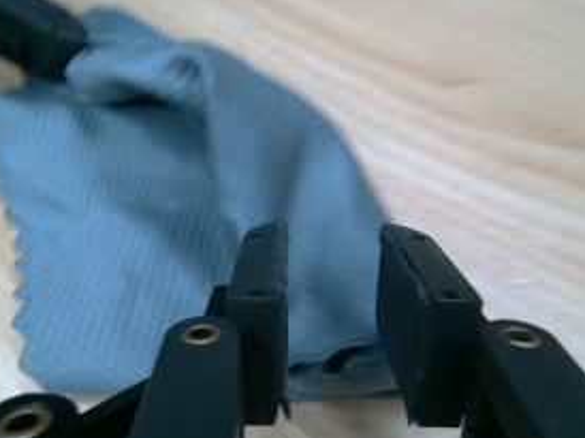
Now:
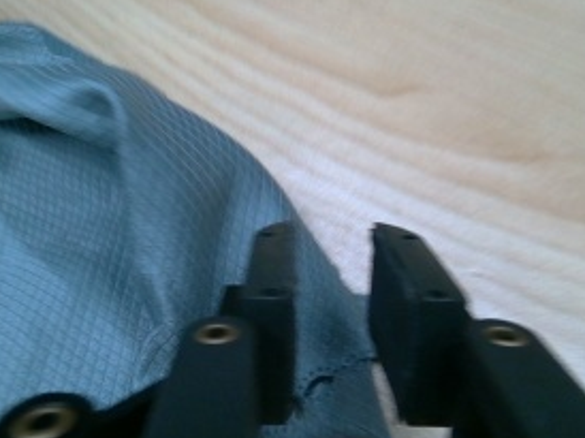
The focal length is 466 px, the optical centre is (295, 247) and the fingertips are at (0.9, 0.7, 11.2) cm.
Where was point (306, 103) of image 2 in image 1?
[371, 89]
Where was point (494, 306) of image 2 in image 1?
[553, 274]
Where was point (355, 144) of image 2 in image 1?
[417, 126]
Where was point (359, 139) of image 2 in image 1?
[420, 123]
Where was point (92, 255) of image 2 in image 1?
[174, 212]
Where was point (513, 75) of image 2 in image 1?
[568, 72]
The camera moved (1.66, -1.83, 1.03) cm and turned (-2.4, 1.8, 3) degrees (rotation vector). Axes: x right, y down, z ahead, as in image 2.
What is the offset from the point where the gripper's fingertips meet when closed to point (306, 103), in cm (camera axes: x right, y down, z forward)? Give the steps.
Same point in image 1: (371, 89)
Lens distortion: small
Without the rotation = (371, 89) rotated by (2.4, -1.8, -3) degrees = (348, 64)
Shift in x = 348 - 306 = 42 px
Pixels from centre = 348 - 295 = 53 px
Depth = (focal length * move right - pixels from centre * move ahead) / shift = (466 * 1.66 - 53 * 1.03) / 42 = (773.56 - 54.59) / 42 = 718.97 / 42 = 17.1 cm
Right of the camera = (x - centre x) * depth / focal length = (306 - 295) * 17.1 / 466 = 0.4 cm
Down from the camera = (y - centre y) * depth / focal length = (103 - 247) * 17.1 / 466 = -5.3 cm
Offset = (right, down, depth) - fingertips = (0.4, -5.3, 17.1) - (0.9, 0.7, 11.2) = (-0.5, -6.0, 5.9) cm
Would the fingertips close on that exact spot? no
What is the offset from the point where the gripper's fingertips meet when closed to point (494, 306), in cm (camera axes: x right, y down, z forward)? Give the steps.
Same point in image 1: (553, 274)
Lens distortion: small
Without the rotation = (553, 274) rotated by (2.4, -1.8, -3) degrees = (534, 241)
Shift in y = 241 - 306 = -65 px
Pixels from centre = 241 - 247 = -6 px
Depth = (focal length * move down - pixels from centre * move ahead) / shift = (466 * (-1.83) - (-6) * 1.03) / (-65) = (-852.78 - (-6.18)) / (-65) = -846.6 / (-65) = 13.0 cm
Right of the camera = (x - centre x) * depth / focal length = (494 - 295) * 13.0 / 466 = 5.6 cm
Down from the camera = (y - centre y) * depth / focal length = (306 - 247) * 13.0 / 466 = 1.6 cm
Offset = (right, down, depth) - fingertips = (5.6, 1.6, 13.0) - (0.9, 0.7, 11.2) = (4.7, 0.9, 1.8) cm
Would the fingertips close on that exact spot? maybe
